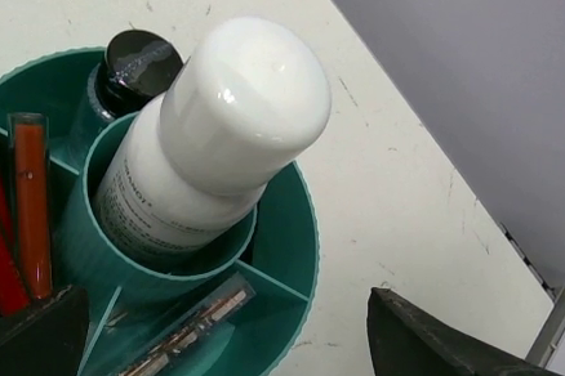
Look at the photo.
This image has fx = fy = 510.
Question: In Hebrew reading order, which of the white bottle at (227, 108) or the black tube at (139, 63) would be read first?
Answer: The white bottle.

Question: Which way should I push the white bottle at (227, 108) to get it farther from the black tube at (139, 63): left or right, from the camera's view?
Answer: Right.

Question: Would the white bottle at (227, 108) lead if the black tube at (139, 63) and the white bottle at (227, 108) got reeled in toward the camera together?
Answer: Yes.

